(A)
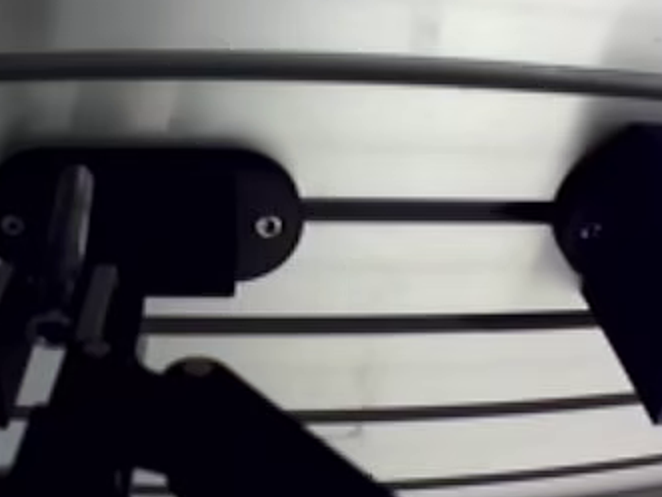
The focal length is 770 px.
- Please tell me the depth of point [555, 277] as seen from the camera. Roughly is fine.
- 29 centimeters
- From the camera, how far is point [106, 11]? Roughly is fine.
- 20 centimeters
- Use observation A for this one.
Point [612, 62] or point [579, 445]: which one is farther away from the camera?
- point [579, 445]
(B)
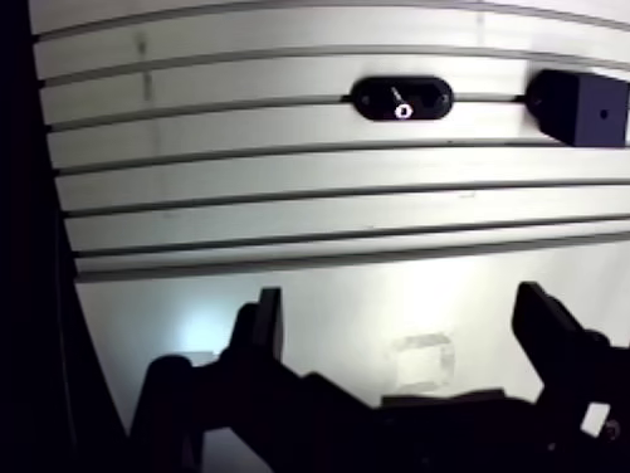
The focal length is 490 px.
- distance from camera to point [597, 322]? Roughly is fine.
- 61 centimeters
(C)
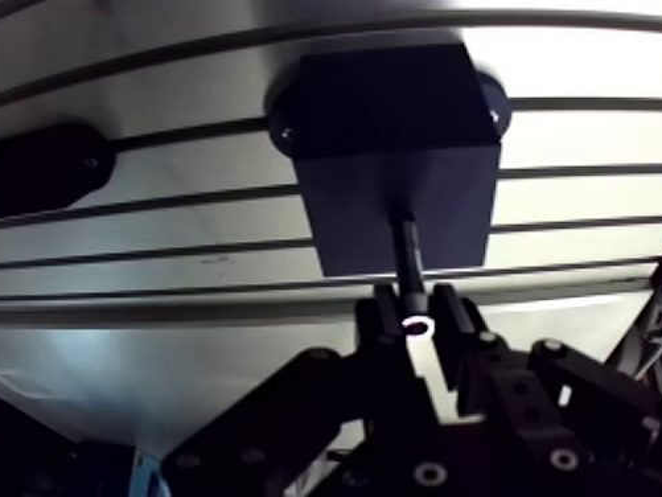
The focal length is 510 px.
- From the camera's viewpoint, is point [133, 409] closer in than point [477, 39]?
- no
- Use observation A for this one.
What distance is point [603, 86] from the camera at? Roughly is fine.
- 25 centimeters
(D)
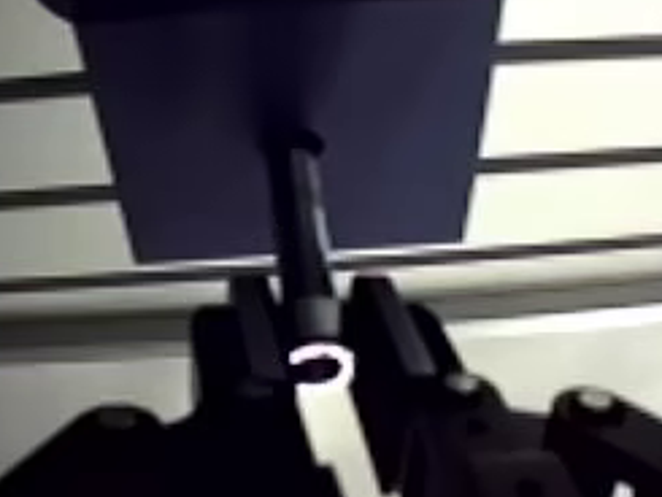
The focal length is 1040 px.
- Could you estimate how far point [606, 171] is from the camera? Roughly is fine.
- 33 centimeters
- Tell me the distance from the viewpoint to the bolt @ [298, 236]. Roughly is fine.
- 18 centimeters
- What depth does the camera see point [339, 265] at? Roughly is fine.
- 37 centimeters
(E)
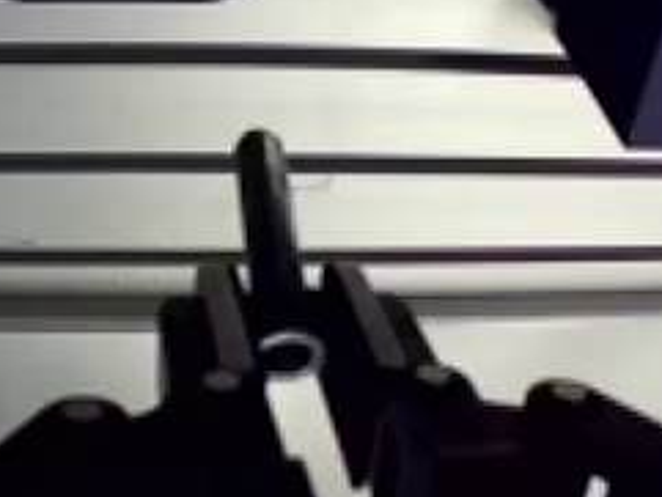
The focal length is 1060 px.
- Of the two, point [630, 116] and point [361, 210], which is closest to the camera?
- point [630, 116]
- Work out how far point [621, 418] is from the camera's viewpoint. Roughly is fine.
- 14 centimeters
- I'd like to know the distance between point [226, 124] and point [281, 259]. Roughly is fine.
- 23 centimeters
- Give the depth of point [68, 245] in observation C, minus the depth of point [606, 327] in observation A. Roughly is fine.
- 7 centimeters
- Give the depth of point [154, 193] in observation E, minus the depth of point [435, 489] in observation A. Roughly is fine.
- 6 centimeters
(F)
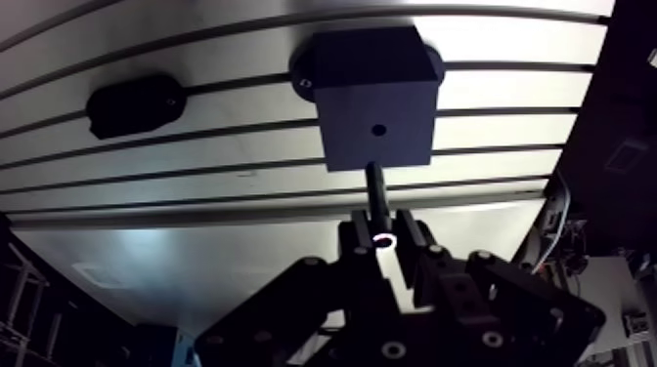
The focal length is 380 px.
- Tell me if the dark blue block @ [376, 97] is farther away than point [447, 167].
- no
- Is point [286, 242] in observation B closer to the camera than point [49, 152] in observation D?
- no
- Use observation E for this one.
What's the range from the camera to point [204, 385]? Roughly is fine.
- 14 centimeters
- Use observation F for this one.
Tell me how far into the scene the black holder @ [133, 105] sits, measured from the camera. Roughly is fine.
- 29 centimeters
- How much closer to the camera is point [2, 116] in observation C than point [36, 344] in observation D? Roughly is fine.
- 14 centimeters
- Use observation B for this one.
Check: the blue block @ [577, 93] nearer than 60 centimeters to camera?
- yes
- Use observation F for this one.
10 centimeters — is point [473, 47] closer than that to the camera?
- no
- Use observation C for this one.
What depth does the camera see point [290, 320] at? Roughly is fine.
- 39 centimeters
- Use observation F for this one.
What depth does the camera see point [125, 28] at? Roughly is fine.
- 25 centimeters
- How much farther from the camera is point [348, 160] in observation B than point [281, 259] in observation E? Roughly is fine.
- 32 centimeters
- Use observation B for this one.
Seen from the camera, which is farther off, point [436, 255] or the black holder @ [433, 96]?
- point [436, 255]
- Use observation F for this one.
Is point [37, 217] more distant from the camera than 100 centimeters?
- no
